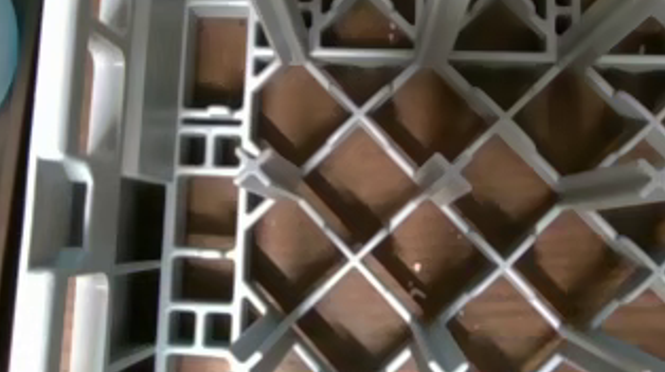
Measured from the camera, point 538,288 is 27.0 centimetres away.
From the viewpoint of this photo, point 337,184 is 27.8 centimetres away.
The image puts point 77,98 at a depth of 18.7 centimetres.
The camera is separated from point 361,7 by 27.5 centimetres.
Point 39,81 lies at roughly 18.2 centimetres from the camera.
